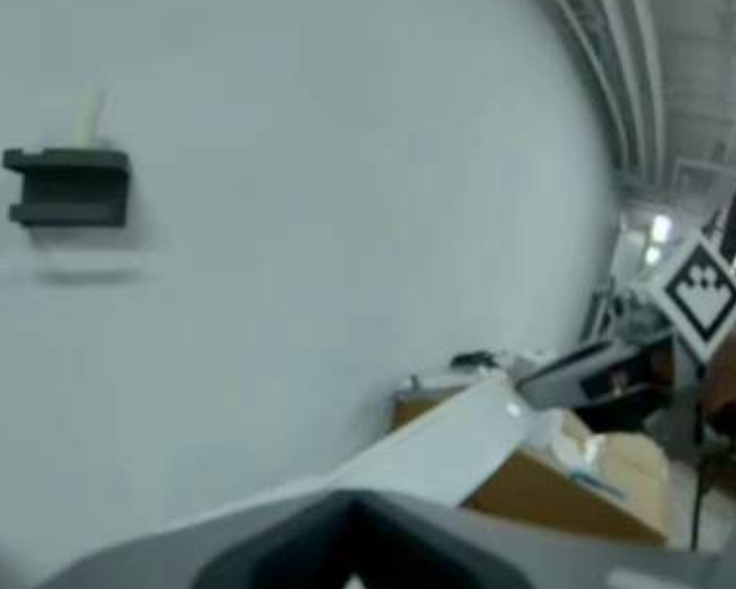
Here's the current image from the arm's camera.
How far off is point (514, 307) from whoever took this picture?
136.4 cm
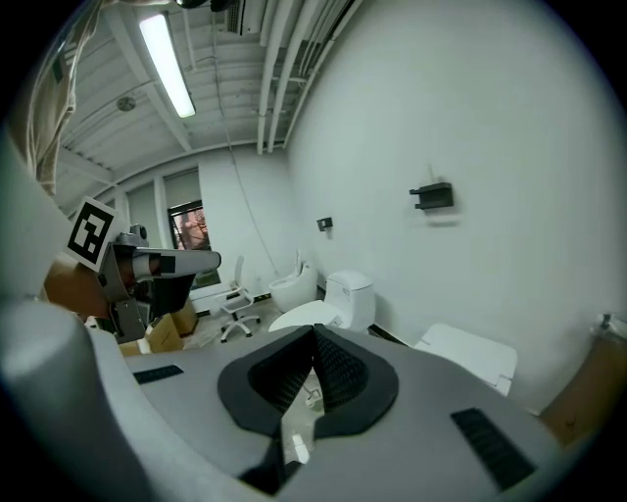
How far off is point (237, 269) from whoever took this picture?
166.5 cm
